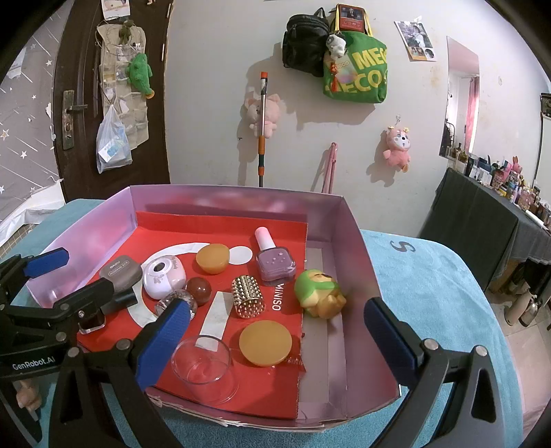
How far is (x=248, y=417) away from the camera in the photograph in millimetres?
101

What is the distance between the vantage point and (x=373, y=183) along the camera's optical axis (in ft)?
3.72

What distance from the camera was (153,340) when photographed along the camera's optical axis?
0.07 meters

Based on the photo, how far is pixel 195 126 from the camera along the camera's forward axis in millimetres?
1100

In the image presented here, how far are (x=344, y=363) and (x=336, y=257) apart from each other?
4.85 inches

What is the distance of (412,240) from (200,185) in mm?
329

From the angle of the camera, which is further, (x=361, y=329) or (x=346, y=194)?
(x=346, y=194)

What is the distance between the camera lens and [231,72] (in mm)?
891

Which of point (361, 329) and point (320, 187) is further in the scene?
point (320, 187)

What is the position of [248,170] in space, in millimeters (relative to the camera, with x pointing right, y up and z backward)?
(-165, 414, -1220)

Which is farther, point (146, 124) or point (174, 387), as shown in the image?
point (146, 124)

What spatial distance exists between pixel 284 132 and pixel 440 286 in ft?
3.56

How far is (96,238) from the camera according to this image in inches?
8.06

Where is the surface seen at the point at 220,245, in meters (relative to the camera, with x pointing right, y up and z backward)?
(-0.062, -0.007, -0.231)

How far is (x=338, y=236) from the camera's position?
240mm

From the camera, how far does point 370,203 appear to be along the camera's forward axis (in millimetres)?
1204

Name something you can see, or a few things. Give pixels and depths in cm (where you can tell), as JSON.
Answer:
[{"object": "lilac nail polish", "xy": [274, 264], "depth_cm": 20.5}, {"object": "teal towel-covered table", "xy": [430, 276], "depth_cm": 22.3}, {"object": "orange dome", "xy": [212, 258], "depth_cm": 21.6}, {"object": "orange disc", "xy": [265, 343], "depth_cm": 13.6}, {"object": "clear glass cup", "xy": [203, 365]}, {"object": "gold studded cylinder", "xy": [248, 296], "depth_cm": 16.6}]

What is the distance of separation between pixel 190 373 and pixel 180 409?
33 millimetres
